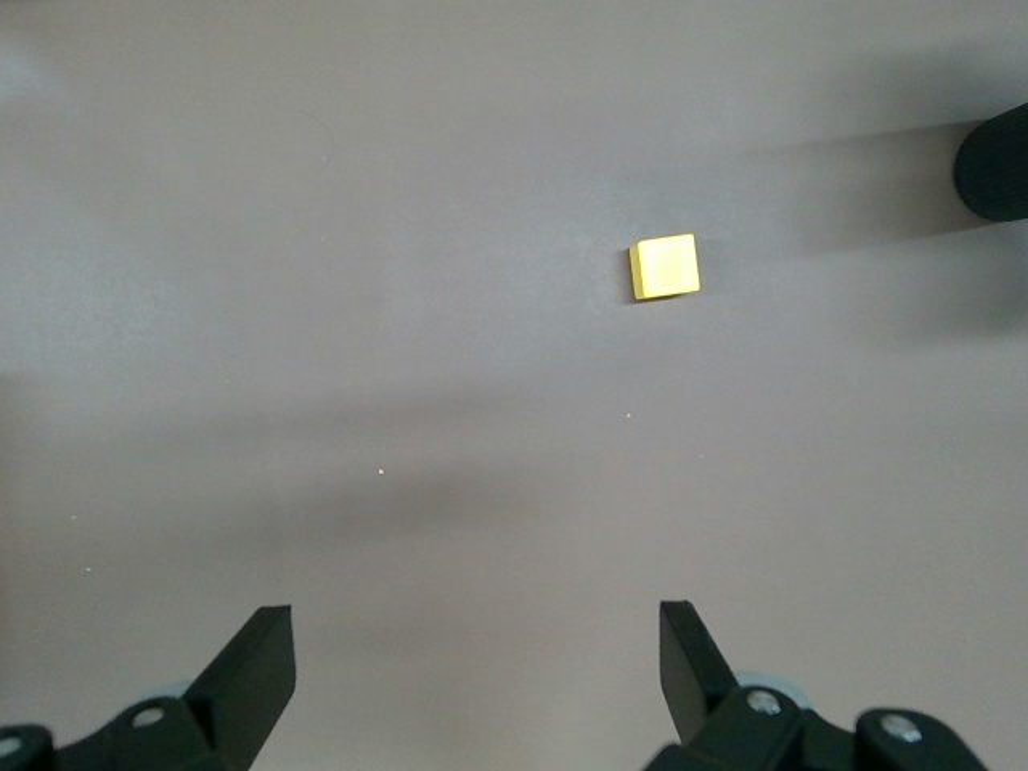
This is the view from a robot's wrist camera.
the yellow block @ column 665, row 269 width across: 5.6 centimetres
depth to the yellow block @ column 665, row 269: 53.7 centimetres
